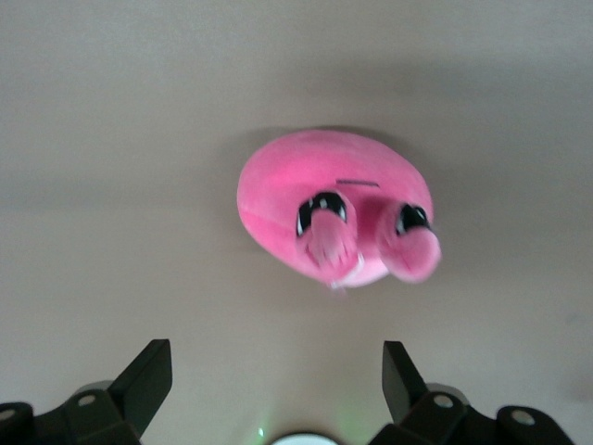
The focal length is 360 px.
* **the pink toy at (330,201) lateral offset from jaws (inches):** right by 1.3
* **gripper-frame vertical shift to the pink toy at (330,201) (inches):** up by 2.8
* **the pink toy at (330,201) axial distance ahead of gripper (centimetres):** 9.9
